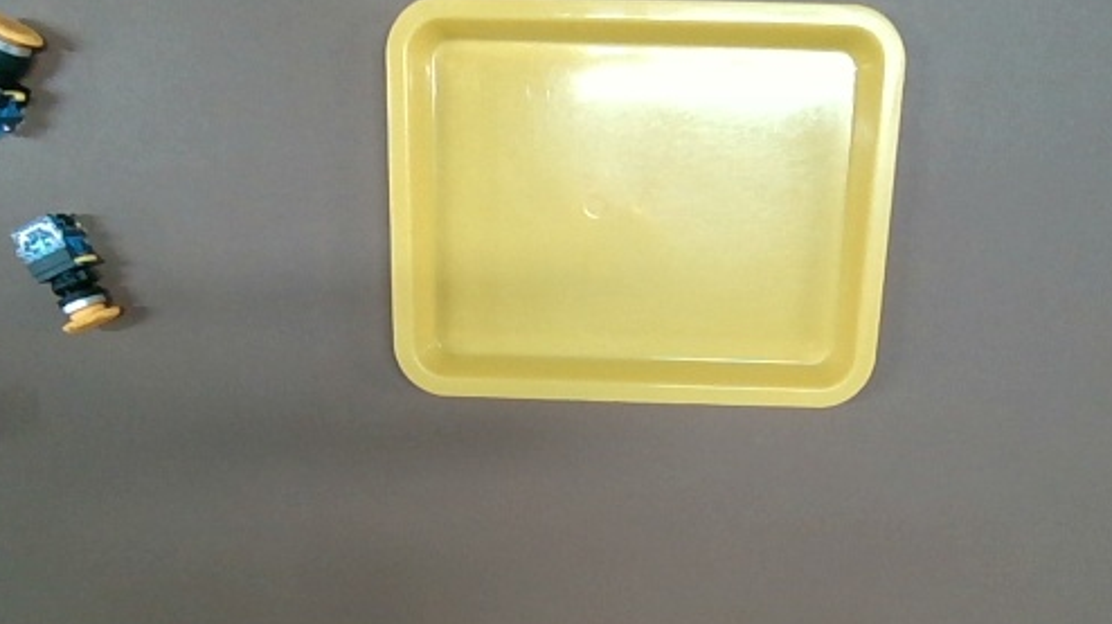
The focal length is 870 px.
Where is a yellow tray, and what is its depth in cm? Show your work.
Pixel: (644, 185)
Endpoints: (391, 194), (890, 207)
Size in pixels = sqrt((890 - 391)^2 + (207 - 194)^2) = 499 px
Physical size: about 33.0 cm
Distance from the camera = focal length * physical size / size in pixels = 870 * 33.0 / 499 = 57.5 cm
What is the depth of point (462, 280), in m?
0.622
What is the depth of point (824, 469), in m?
0.642
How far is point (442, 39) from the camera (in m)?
0.580
